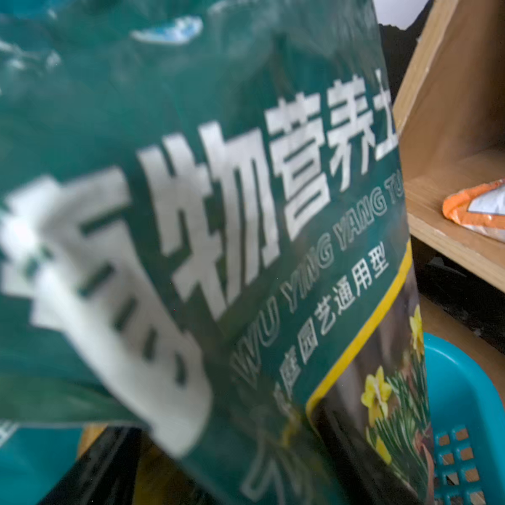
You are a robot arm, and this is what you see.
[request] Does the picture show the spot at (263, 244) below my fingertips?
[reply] No.
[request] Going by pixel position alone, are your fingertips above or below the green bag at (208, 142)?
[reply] Below.
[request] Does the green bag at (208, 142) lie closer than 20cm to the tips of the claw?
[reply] Yes.
